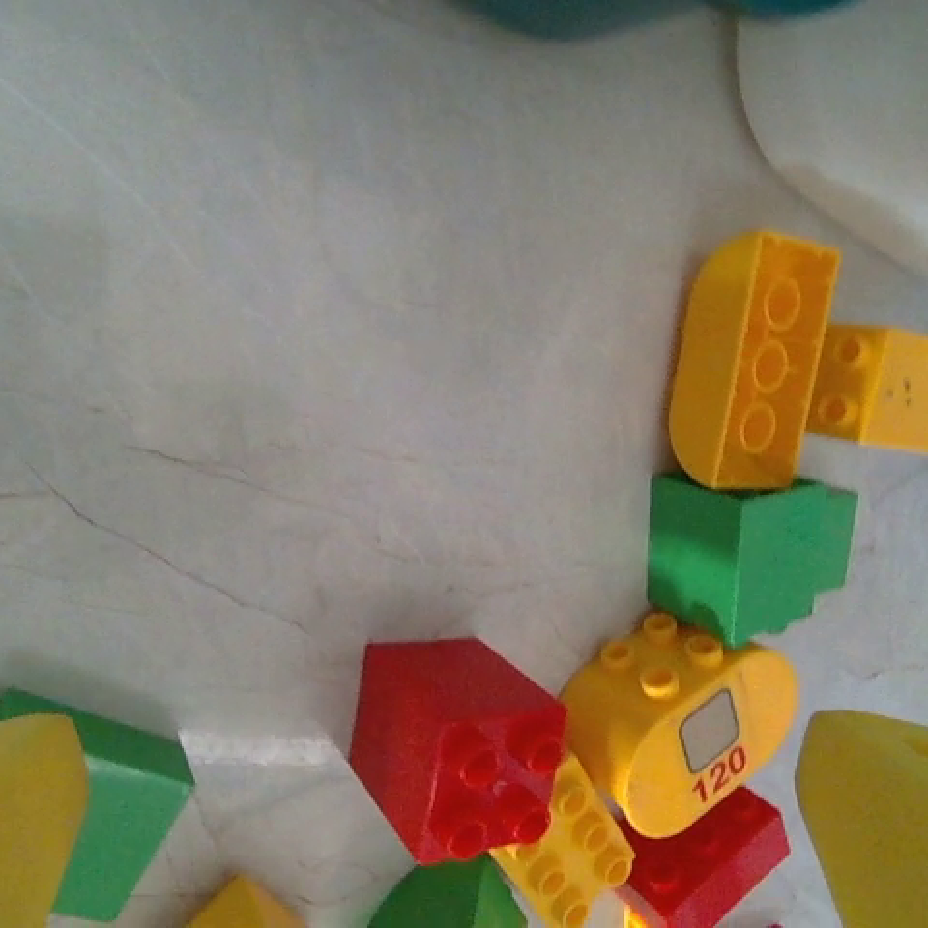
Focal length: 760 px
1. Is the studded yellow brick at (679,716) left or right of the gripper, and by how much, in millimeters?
right 61
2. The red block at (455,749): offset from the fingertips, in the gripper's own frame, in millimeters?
right 4, down 44, forward 42
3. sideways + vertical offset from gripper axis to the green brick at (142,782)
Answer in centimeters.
left 5.6, down 4.5
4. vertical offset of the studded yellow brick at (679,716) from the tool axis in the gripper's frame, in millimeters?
down 67
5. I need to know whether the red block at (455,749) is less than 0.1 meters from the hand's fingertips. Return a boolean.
True
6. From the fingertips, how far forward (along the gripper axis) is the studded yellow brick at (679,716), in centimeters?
7.5
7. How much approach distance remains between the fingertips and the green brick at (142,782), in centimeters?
3.5
